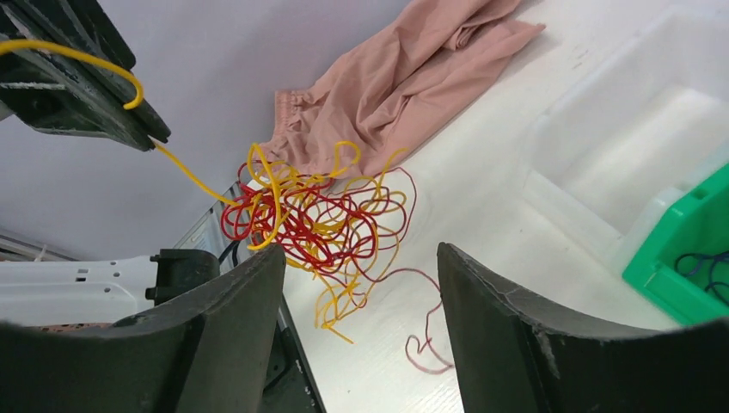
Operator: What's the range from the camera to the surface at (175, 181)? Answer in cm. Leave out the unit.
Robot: 68.0
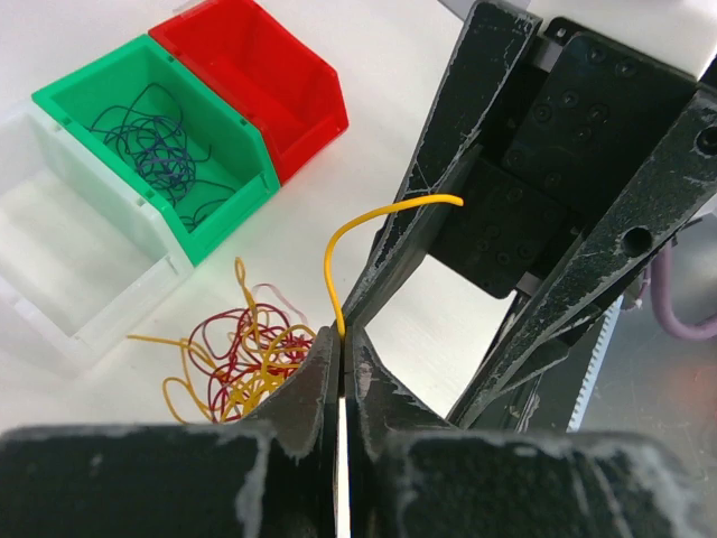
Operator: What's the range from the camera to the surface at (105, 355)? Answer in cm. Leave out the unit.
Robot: 40.0
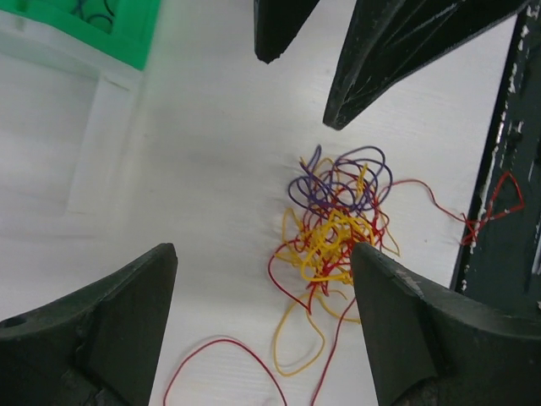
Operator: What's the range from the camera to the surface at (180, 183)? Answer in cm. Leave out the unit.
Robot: 29.1
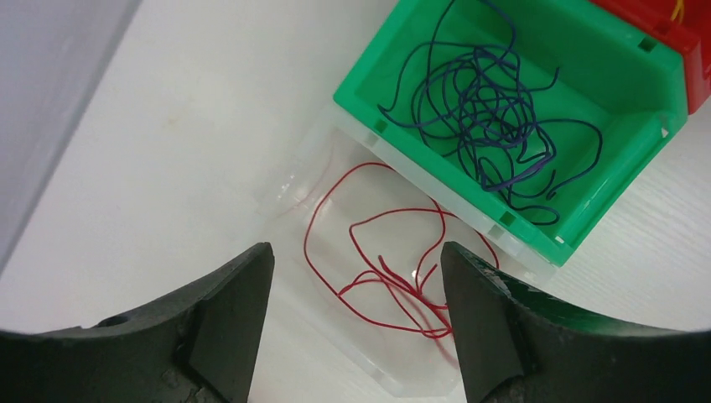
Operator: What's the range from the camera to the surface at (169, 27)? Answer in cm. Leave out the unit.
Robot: 32.6
